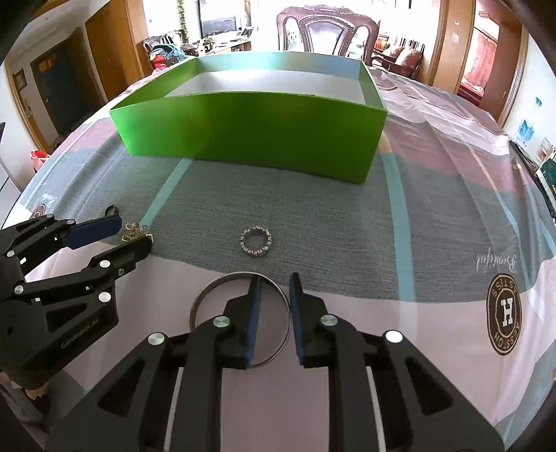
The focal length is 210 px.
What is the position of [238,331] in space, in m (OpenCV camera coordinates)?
(-0.014, 0.040, 0.074)

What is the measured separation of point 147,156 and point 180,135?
75 mm

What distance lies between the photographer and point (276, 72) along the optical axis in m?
0.27

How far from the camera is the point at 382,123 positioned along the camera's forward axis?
0.404ft

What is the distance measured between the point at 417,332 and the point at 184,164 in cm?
24.8

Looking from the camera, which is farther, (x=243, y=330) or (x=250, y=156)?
(x=250, y=156)

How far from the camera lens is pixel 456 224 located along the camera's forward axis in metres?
0.15

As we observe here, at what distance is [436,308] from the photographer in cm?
11.1

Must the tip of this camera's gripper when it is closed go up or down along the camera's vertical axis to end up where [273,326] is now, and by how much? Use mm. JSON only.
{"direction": "down", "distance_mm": 22}

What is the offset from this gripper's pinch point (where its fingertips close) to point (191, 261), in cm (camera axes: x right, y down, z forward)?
(-5.9, -1.2, 1.1)

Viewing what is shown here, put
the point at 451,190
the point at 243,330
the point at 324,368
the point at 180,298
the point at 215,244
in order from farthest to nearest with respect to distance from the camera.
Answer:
the point at 451,190, the point at 215,244, the point at 180,298, the point at 324,368, the point at 243,330

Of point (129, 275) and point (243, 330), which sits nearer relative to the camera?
point (243, 330)

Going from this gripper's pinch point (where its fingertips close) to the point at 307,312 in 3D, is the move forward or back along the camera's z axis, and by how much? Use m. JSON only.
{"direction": "back", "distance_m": 0.044}

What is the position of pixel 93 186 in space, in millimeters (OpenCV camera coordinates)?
(-229, -50, 194)

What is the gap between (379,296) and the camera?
0.398ft

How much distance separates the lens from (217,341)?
0.07 meters

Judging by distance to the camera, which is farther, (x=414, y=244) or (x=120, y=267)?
(x=414, y=244)

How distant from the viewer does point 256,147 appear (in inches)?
6.76

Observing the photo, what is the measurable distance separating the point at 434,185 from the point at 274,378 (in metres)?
0.23

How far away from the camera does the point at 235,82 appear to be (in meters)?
0.29

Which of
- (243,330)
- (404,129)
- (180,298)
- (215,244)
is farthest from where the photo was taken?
(404,129)

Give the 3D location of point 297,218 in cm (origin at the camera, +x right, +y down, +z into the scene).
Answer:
(1.7, -0.6, 15.8)

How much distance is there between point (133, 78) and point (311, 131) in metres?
3.58

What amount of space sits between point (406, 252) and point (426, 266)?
2.1 cm

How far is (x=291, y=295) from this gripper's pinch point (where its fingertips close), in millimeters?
19

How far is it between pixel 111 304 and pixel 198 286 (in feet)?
0.20

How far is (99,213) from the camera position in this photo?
6.66 inches
